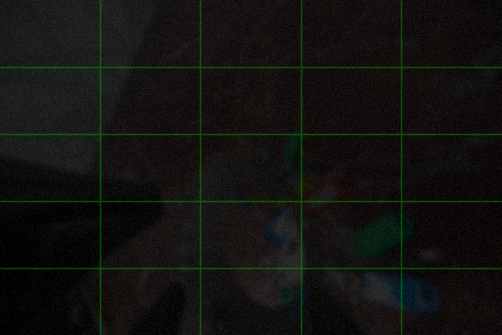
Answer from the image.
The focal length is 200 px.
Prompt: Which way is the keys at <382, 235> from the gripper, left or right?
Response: right

